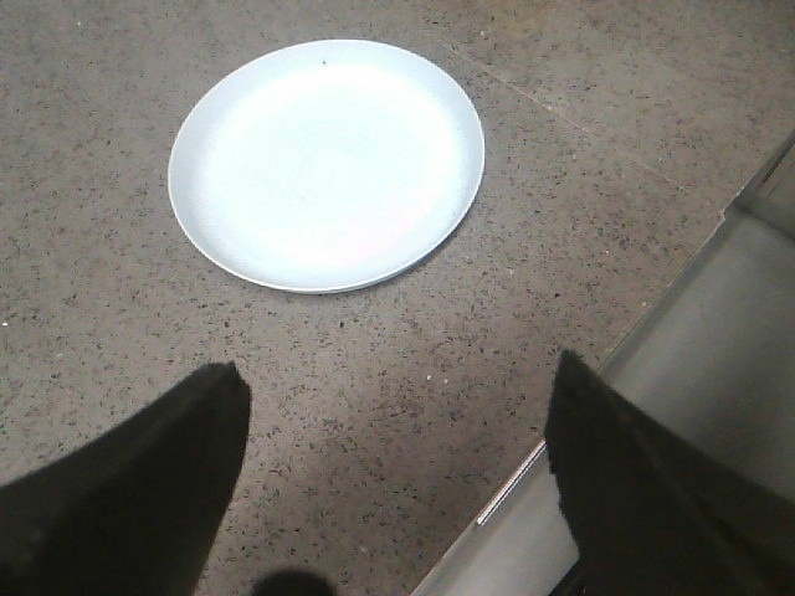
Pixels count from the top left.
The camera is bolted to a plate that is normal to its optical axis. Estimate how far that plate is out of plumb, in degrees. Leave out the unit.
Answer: 63
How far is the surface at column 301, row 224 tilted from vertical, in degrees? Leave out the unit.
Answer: 89
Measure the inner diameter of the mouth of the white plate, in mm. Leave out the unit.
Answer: 168
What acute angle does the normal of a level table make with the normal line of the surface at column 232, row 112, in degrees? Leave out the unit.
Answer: 32
